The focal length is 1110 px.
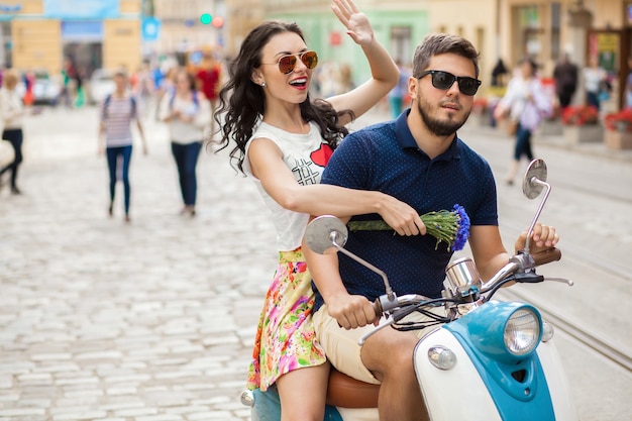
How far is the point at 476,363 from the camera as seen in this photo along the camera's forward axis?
122 inches

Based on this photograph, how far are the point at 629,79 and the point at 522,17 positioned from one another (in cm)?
871

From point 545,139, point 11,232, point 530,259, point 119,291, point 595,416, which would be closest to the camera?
point 530,259

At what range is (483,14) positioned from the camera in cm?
3831

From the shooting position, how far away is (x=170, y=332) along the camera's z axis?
775cm

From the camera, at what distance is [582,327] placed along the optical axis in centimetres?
742

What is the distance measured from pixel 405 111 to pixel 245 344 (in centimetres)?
384

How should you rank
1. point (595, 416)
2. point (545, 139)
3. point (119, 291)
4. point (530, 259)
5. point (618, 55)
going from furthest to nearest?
point (618, 55) → point (545, 139) → point (119, 291) → point (595, 416) → point (530, 259)

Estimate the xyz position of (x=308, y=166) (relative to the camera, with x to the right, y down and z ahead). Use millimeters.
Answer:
(-28, -162, 4062)

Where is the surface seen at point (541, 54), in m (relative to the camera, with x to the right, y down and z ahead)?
(6.96, -4.83, 34.28)

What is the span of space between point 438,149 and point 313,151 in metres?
0.63

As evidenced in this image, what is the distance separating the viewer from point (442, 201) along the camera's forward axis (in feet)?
12.1

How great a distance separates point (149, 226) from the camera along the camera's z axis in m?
12.9

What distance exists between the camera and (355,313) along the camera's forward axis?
3.29 meters

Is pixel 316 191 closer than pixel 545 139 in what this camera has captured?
Yes

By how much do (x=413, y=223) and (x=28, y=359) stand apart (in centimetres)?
439

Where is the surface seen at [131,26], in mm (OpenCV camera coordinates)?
(-9718, -9691, 58625)

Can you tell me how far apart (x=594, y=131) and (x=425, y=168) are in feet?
65.4

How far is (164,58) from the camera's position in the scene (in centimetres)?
7375

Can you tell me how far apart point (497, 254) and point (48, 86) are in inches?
1775

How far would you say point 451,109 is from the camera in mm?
3564

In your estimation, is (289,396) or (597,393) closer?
(289,396)
